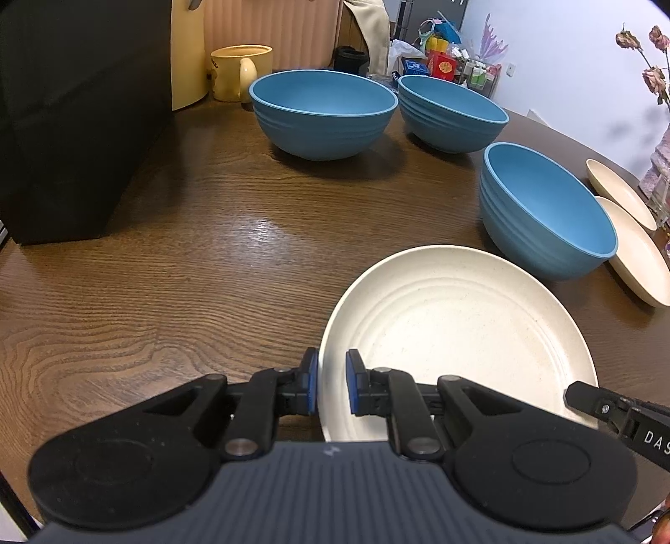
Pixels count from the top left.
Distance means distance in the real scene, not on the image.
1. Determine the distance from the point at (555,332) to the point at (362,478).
Around 0.213 m
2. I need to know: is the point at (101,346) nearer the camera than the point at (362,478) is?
No
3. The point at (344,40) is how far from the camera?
Around 0.617 m
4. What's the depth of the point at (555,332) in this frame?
Around 0.190 m
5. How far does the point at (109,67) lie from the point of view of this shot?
Around 0.176 m
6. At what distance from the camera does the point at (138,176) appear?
Around 0.278 m
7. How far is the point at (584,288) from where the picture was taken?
Around 0.252 m
